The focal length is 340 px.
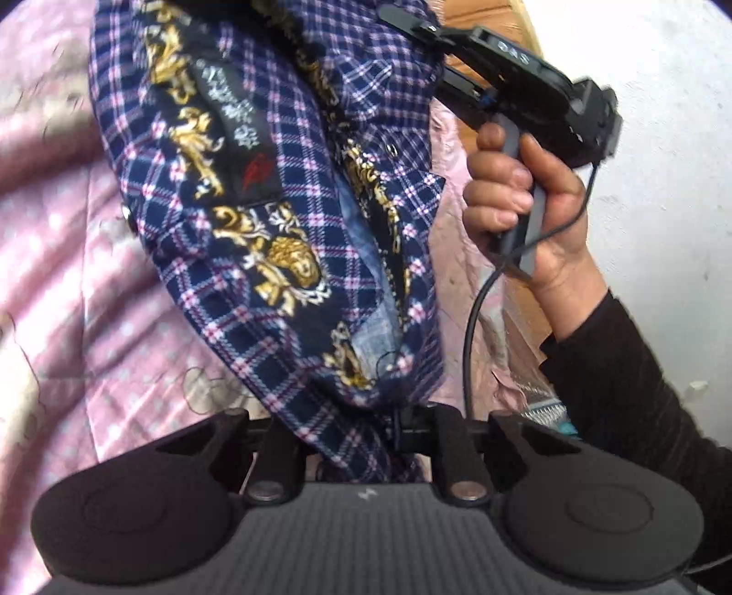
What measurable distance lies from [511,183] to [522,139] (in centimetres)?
3.2

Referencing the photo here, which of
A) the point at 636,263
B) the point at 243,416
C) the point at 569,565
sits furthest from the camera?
the point at 636,263

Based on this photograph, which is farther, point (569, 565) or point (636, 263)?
point (636, 263)

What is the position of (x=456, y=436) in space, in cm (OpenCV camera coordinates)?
(2.3, 3.2, 8.1)

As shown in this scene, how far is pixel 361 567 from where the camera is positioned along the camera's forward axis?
0.135 ft

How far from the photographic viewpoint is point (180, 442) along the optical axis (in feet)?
0.241

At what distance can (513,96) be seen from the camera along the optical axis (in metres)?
0.169

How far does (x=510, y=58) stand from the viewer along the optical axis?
134mm

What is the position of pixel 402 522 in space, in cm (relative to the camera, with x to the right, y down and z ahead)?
(0.6, 3.6, 5.1)

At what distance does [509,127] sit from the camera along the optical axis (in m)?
0.187

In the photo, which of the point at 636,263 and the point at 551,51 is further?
the point at 636,263

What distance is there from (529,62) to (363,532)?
0.693ft

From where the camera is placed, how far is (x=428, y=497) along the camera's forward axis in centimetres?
5.7

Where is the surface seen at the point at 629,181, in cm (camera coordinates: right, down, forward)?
(53.6, -26.8, 51.2)

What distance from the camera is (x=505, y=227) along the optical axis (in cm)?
20.2

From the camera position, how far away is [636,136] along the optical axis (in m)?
0.452

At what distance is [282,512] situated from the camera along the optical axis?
5.2 cm

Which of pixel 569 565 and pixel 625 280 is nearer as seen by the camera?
pixel 569 565

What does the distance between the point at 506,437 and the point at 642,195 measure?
75.1cm

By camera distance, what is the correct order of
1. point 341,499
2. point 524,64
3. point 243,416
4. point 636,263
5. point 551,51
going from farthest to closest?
point 636,263
point 551,51
point 524,64
point 243,416
point 341,499

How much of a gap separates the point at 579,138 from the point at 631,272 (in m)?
0.677

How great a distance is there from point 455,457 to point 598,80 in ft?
2.334
